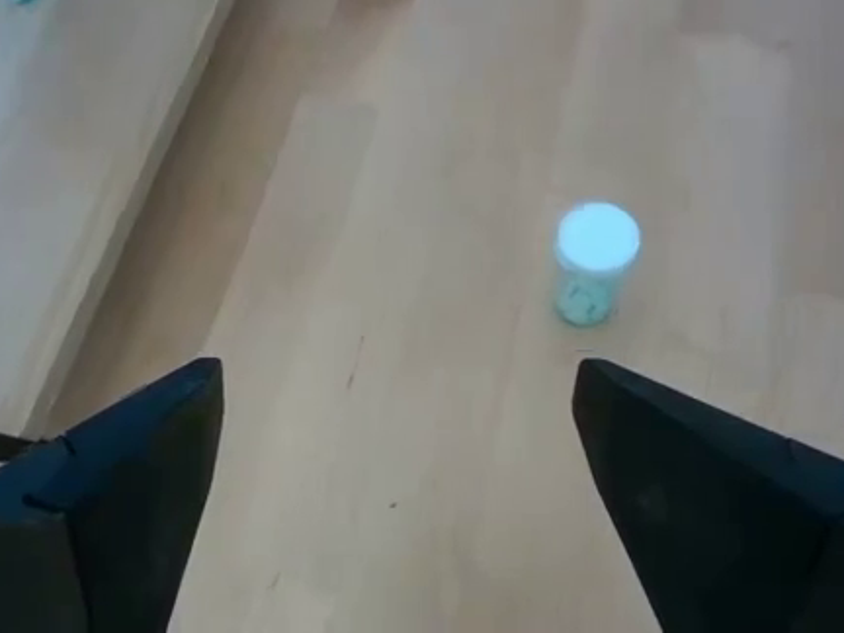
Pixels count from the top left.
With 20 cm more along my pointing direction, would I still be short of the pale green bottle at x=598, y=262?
No.
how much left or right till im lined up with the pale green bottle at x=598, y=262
Right 7.7 cm.
